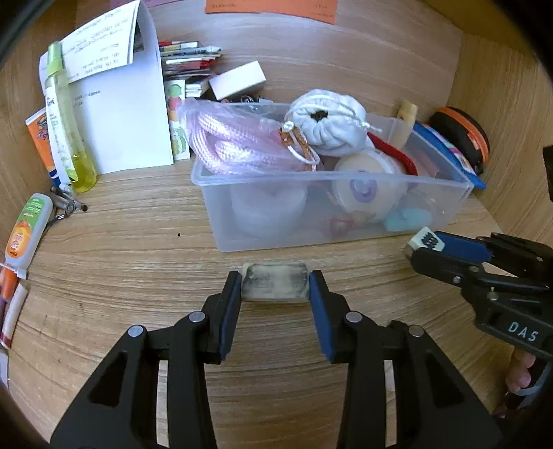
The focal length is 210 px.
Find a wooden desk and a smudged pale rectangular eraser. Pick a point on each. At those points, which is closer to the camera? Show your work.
Wooden desk: pixel (121, 262), depth ≈ 14.6 cm
Smudged pale rectangular eraser: pixel (274, 285), depth ≈ 11.6 cm
Compare the depths: 11.6 < 14.6
Closer: smudged pale rectangular eraser
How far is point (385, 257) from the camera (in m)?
0.18
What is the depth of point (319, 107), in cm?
14.9
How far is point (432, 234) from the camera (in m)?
0.14
